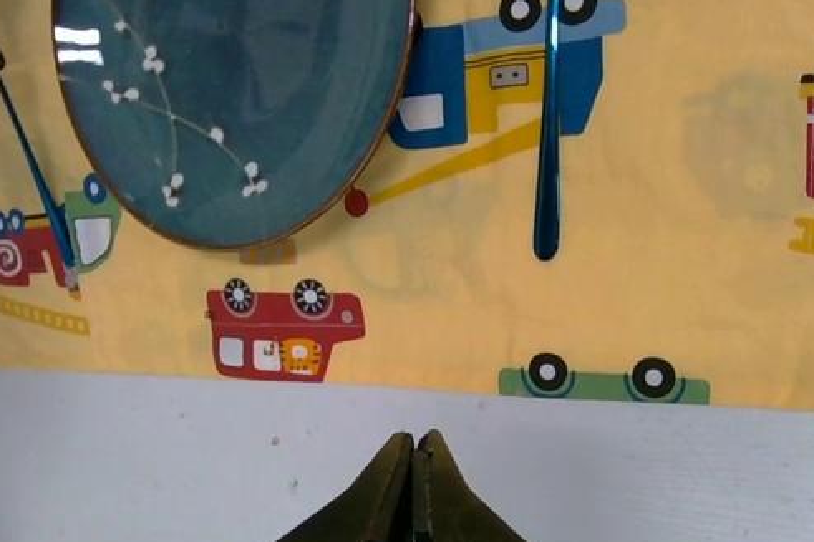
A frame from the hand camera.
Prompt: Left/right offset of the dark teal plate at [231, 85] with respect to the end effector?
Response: left by 9.9 cm

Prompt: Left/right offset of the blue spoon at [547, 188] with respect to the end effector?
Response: right by 5.3 cm

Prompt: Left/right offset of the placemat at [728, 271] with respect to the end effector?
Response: right by 12.1 cm

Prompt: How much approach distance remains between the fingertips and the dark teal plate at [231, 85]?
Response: 23.7 cm

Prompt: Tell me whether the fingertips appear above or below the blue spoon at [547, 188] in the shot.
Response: below

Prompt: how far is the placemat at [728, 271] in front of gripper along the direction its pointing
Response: 11.2 cm

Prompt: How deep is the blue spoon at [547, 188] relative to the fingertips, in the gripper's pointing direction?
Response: 15.6 cm

